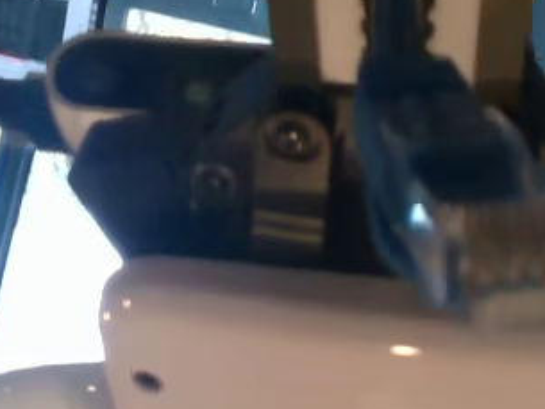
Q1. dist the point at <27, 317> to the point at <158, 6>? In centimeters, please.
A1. 99 cm

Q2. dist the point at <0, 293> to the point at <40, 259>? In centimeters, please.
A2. 12 cm

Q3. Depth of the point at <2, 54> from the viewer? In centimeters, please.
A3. 199 cm

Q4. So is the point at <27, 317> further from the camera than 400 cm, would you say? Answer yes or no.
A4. no

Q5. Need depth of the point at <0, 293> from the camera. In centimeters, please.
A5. 256 cm

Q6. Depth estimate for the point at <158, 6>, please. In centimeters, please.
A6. 308 cm

